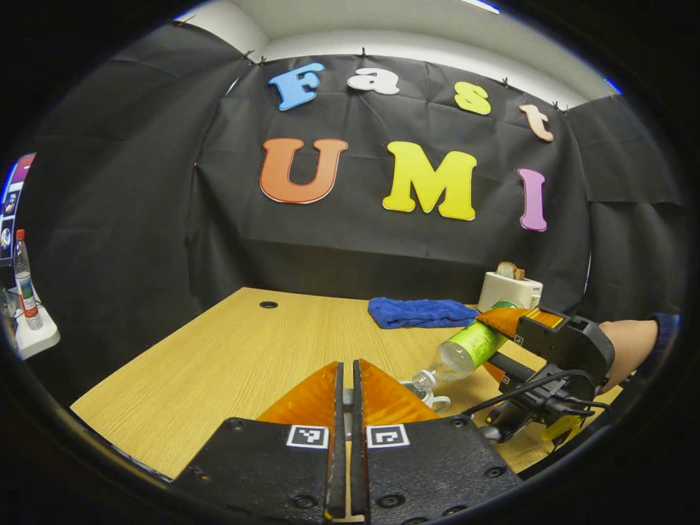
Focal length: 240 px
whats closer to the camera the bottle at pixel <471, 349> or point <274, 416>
point <274, 416>
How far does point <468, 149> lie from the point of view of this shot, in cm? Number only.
71.0
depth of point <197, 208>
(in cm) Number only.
68.3
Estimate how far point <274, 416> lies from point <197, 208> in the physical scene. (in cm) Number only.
84.7
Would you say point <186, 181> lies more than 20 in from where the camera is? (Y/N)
Y.
